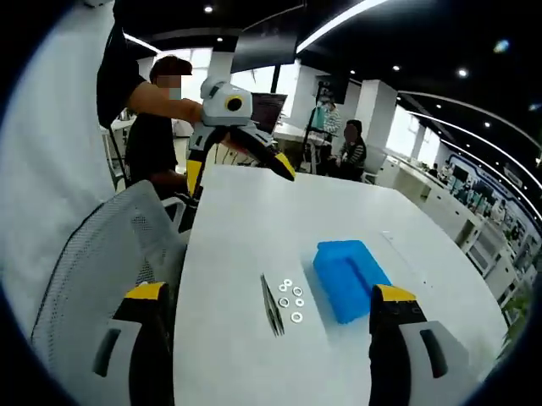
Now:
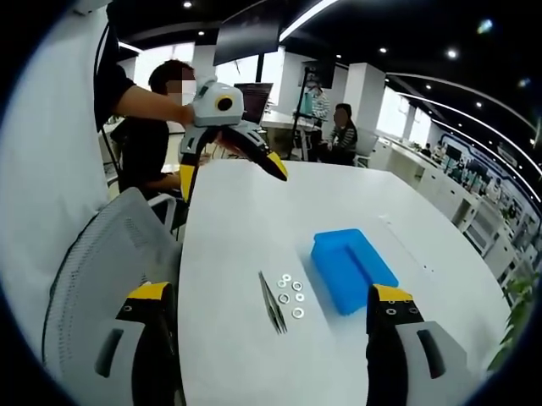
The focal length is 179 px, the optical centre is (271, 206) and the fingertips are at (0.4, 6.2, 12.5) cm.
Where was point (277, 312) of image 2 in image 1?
[276, 315]
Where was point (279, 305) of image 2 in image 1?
[278, 308]
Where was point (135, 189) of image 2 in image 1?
[146, 182]
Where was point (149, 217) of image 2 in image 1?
[156, 210]
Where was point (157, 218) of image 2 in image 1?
[164, 212]
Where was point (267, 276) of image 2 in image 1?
[268, 279]
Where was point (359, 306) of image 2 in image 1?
[357, 315]
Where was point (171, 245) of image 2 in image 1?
[176, 244]
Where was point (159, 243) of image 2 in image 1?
[165, 239]
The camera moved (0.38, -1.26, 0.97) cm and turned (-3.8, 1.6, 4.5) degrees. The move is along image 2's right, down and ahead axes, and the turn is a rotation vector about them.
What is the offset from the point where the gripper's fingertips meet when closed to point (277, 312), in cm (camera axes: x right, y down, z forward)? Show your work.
In image 1: (276, 315)
Lens distortion: large, but it has little effect on this depth
Without the rotation = (276, 315) rotated by (3.8, -1.6, -4.5) degrees = (279, 299)
Shift in y = 299 − 312 = -13 px
Pixels from centre = 299 − 206 = 93 px
Depth = (focal length × move down − pixels from centre × move ahead) / shift = (179 × (-1.26) − 93 × 0.97) / (-13) = (-225.54 − 90.21) / (-13) = -315.75 / (-13) = 24.3 cm
Right of the camera ≈ 0.9 cm
Down from the camera ≈ 16.4 cm
From the fingertips = (right, down, depth) − fingertips = (0.9, 16.4, 24.3) − (0.4, 6.2, 12.5) = (0.5, 10.2, 11.8) cm
Between the fingers? no
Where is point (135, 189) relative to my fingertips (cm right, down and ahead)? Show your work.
In image 1: (146, 182)
Lens distortion: too large to triangulate
Depth by eye ≈ 23.4 cm
Right of the camera ≈ -22.6 cm
Down from the camera ≈ -2.8 cm
From the fingertips = (right, down, depth) − fingertips = (-22.6, -2.8, 23.4) − (0.4, 6.2, 12.5) = (-23.0, -9.0, 10.9) cm
Between the fingers? no
